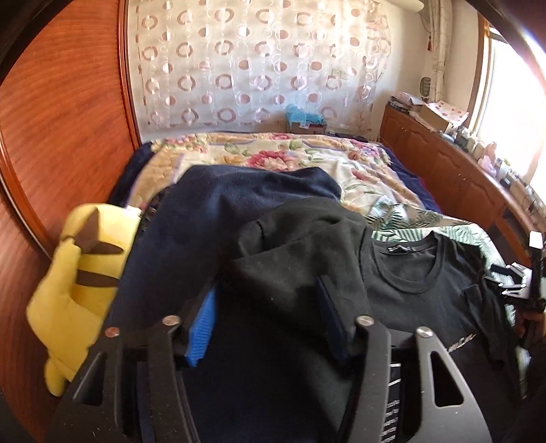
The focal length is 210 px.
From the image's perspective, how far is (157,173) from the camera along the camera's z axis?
0.730 metres

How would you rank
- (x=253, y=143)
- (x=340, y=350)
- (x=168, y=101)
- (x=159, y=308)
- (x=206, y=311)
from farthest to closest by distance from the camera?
(x=168, y=101) > (x=253, y=143) > (x=159, y=308) > (x=206, y=311) > (x=340, y=350)

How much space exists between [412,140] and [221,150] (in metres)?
1.588

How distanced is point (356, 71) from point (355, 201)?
1487mm

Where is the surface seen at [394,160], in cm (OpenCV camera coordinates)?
(80.7, -43.5, 111.3)

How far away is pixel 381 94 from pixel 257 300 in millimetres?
2234

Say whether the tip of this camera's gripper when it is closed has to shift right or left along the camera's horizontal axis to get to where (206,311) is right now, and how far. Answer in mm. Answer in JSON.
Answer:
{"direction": "left", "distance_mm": 26}

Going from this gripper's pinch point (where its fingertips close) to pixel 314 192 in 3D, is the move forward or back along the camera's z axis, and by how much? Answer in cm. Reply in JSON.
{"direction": "forward", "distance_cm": 3.5}

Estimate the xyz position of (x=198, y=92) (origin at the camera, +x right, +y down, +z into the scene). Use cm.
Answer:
(-57.2, -113.5, 141.9)

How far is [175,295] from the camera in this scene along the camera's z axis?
0.115 m

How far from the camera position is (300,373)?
89 millimetres

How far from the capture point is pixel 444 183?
114.2cm

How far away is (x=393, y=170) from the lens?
3.346 feet

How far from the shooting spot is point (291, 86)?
1483 millimetres

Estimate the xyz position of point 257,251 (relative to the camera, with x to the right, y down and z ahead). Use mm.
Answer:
(-6, 13, 121)

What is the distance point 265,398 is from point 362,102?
2.146 meters

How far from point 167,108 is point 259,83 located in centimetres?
81.8

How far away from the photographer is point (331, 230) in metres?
0.130

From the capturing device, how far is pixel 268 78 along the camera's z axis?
141.3 centimetres

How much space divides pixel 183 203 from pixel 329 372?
14.5 centimetres

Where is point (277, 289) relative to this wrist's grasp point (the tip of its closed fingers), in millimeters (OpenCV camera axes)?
(5, -5, -30)

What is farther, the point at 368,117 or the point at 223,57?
the point at 368,117

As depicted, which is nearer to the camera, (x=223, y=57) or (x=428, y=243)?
(x=428, y=243)

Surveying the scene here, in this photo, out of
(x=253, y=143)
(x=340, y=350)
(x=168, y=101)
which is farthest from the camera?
(x=168, y=101)

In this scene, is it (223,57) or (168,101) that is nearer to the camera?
(223,57)

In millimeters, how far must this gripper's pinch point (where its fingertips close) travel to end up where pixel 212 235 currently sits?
47

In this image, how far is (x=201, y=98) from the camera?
1461 millimetres
